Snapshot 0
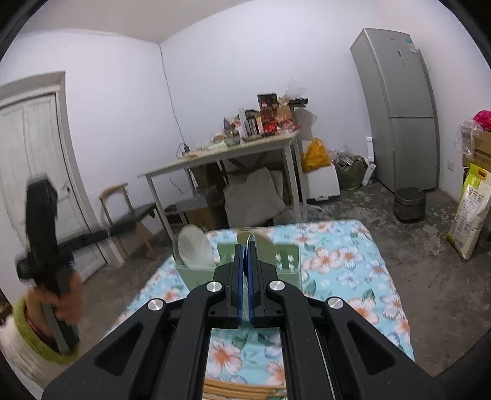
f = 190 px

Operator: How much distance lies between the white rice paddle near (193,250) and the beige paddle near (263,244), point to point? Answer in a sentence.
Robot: I get 12 centimeters.
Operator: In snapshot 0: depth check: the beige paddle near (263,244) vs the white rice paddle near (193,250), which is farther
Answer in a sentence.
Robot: The white rice paddle is the farther one.
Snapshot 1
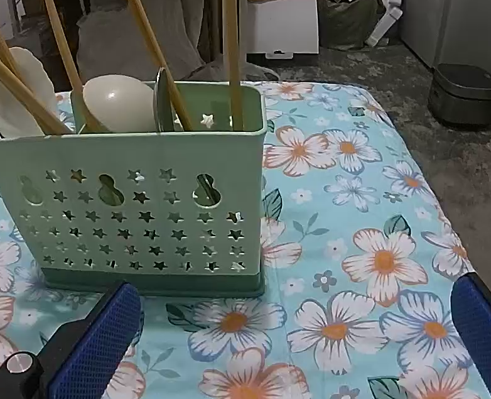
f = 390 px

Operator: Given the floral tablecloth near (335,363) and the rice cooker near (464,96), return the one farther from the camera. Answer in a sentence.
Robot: The rice cooker, it's more distant.
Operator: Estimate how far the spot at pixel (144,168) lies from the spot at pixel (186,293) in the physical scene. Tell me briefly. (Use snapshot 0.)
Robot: Around 197 centimeters.
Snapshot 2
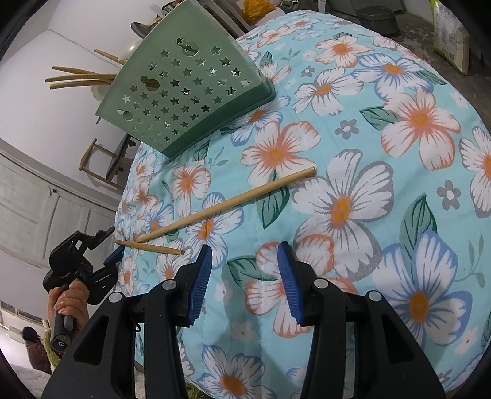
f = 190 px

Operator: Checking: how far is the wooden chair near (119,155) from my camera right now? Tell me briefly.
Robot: Roughly 126 centimeters from the viewpoint.
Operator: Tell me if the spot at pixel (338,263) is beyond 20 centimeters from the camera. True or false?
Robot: False
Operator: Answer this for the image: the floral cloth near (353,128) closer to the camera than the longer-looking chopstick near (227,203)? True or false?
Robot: True
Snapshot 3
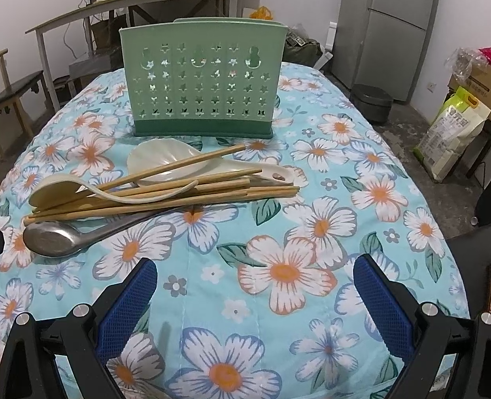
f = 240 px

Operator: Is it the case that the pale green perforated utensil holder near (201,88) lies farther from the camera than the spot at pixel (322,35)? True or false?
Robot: False
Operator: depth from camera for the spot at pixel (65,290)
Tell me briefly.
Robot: About 14 centimeters.
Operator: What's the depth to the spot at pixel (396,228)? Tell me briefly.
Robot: 20 centimeters from the camera.
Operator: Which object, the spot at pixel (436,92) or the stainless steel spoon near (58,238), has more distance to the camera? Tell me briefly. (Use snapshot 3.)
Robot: Farther: the spot at pixel (436,92)
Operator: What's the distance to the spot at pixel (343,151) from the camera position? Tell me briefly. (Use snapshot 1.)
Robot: About 39 centimeters.
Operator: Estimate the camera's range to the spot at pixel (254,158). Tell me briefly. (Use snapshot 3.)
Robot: Depth: 26 centimeters.
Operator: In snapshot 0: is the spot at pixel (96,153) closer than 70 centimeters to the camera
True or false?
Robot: False
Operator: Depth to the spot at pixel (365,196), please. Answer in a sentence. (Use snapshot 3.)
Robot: The spot at pixel (365,196) sits about 23 centimeters away.
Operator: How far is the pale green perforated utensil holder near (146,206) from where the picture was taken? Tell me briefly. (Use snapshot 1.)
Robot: 23 centimeters, roughly.
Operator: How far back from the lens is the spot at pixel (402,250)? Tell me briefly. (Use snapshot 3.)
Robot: Somewhere near 19 centimeters.
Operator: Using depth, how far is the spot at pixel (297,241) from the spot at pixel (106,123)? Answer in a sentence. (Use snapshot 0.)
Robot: It comes to 209 centimeters.
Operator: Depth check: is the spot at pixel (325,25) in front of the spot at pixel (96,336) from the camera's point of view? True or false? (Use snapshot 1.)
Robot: False
